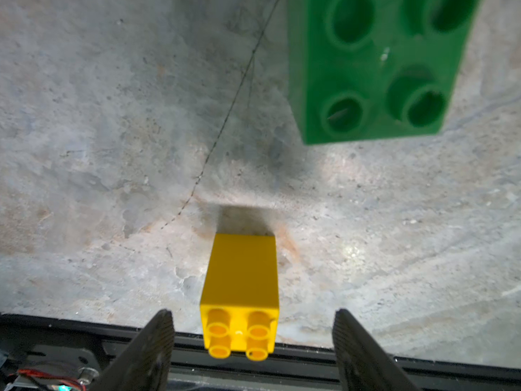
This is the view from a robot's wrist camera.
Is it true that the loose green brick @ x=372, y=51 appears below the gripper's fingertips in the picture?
no
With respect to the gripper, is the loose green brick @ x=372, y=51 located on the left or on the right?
right
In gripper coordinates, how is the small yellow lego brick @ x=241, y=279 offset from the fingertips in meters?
left: 0.005 m, up: 0.008 m and forward: 0.011 m
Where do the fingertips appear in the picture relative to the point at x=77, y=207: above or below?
below
